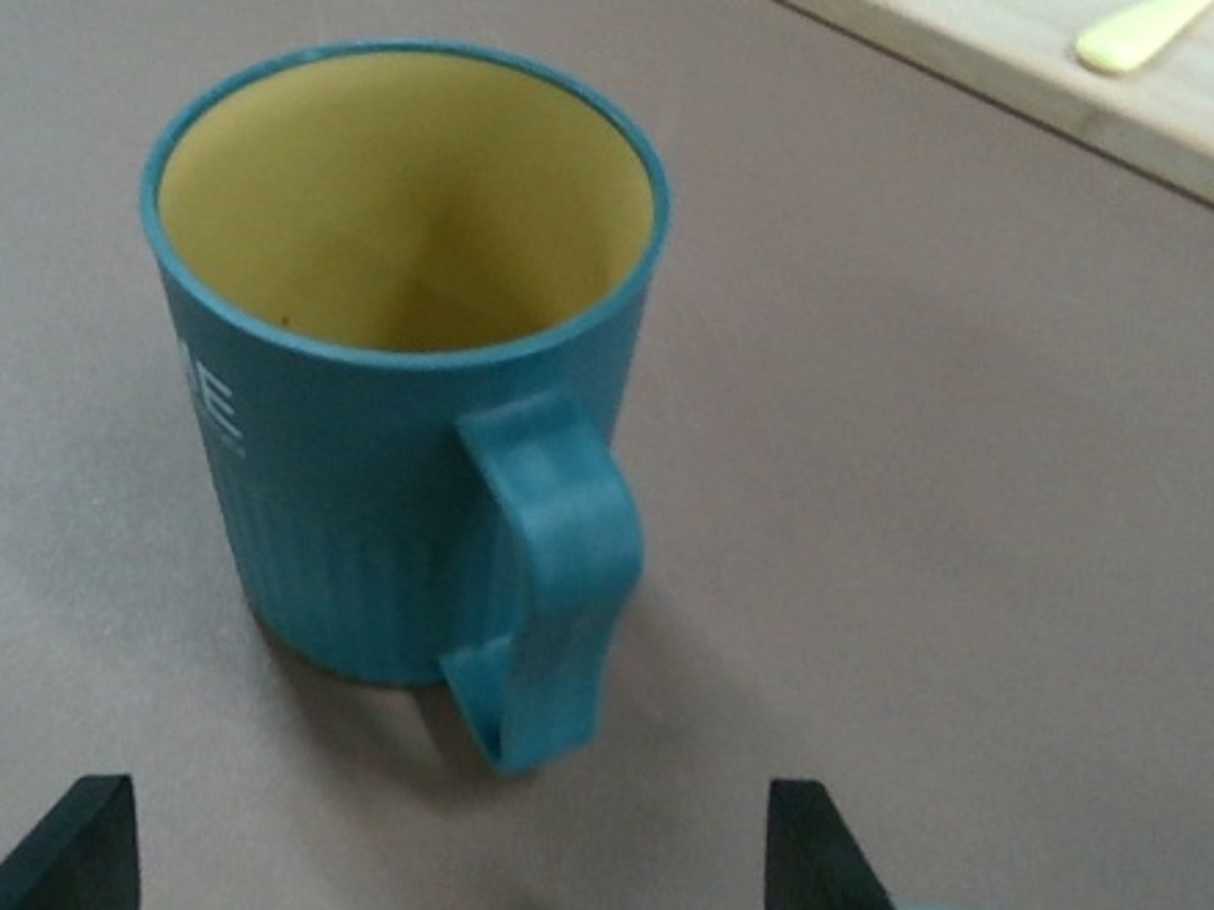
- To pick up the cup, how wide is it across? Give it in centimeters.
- 6.6 centimeters
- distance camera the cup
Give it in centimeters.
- 14.0 centimeters
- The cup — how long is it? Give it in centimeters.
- 12.0 centimeters
